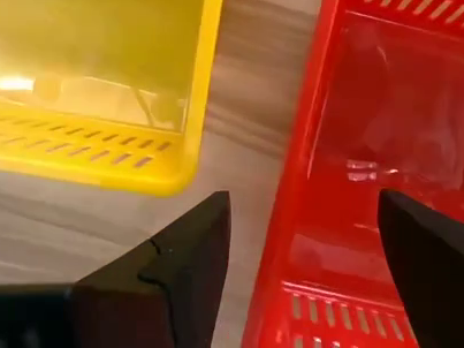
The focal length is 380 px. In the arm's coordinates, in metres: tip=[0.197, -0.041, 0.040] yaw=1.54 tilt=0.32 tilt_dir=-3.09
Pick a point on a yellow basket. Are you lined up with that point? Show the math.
Yellow basket: pixel (47, 37)
Where the gripper would land: (299, 178)
Gap right in the picture: about -0.115 m
Gap up in the picture: about 0.063 m
Picture right, in the arm's axes = (cos(yaw), sin(yaw)) = (cos(1.54), sin(1.54)) = (0.031, 1.000)
Picture up, in the arm's axes = (-sin(yaw), cos(yaw)) = (-1.000, 0.031)
Move = gap right * picture right + gap up * picture up = -0.115 * (0.031, 1.000) + 0.063 * (-1.000, 0.031) = (-0.067, -0.113) m
Goal = tip + move = (0.197, -0.041) + (-0.067, -0.113) = (0.130, -0.154) m
Distance to move = sqrt((-0.067)^2 + (-0.113)^2) = 0.131 m
Lined up (within 0.02 m)? 0.131 >= 0.02, so no
